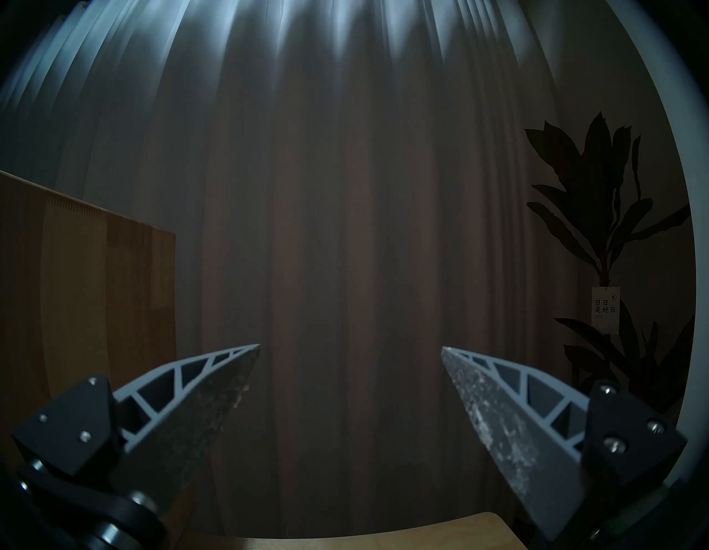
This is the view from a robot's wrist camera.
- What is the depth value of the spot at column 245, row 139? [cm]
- 86.2 cm
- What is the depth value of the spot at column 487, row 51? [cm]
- 93.8 cm
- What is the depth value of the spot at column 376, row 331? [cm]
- 83.7 cm
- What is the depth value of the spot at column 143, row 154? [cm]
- 82.7 cm
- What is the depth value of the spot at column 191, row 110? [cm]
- 86.0 cm
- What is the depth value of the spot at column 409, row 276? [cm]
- 85.8 cm
